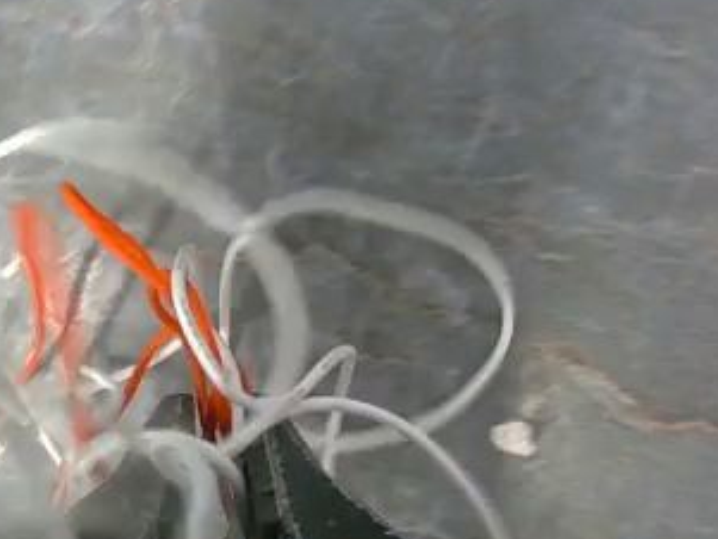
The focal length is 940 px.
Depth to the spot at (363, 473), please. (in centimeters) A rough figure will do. about 17 centimeters
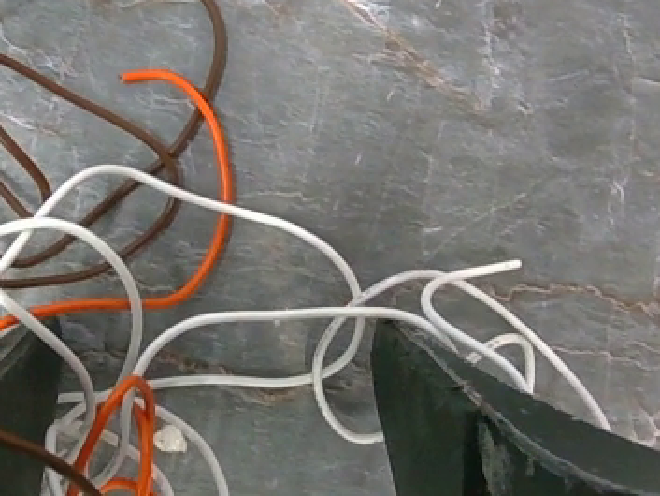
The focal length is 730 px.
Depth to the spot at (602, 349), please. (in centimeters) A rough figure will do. about 17 centimeters
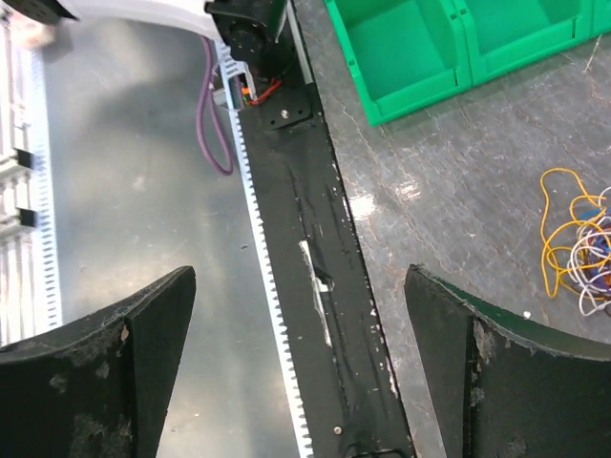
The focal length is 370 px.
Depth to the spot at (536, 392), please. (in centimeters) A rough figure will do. about 7 centimeters
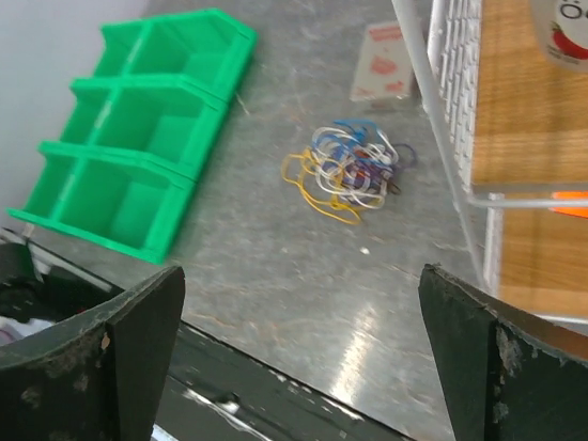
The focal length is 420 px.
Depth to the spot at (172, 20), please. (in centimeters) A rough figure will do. about 64 centimeters
